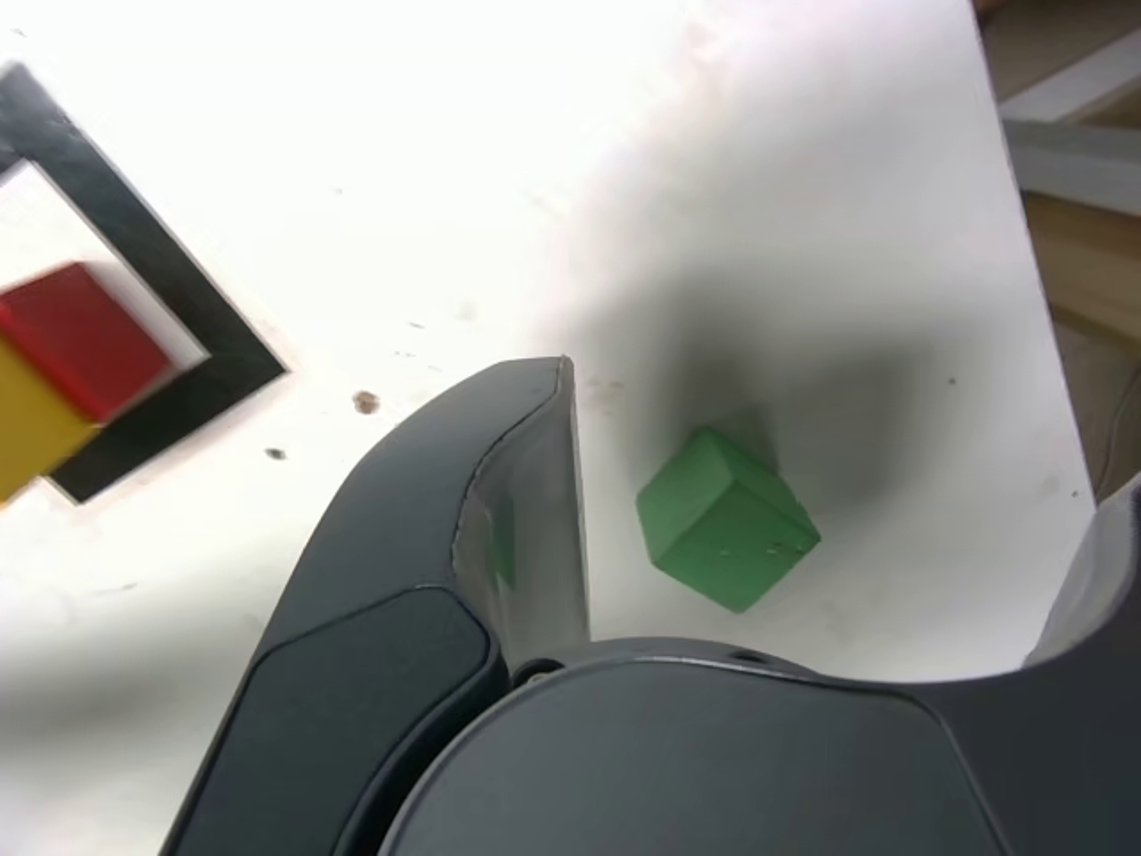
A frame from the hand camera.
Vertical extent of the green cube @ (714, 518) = 41 millimeters
